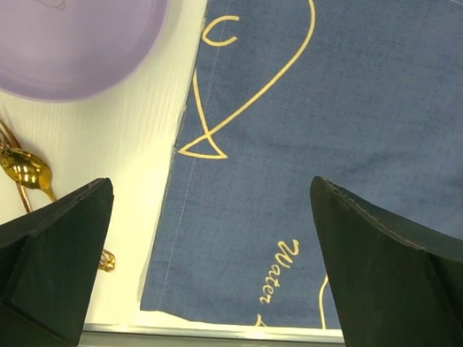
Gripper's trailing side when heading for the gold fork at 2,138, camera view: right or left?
Right
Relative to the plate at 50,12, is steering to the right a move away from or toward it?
Away from
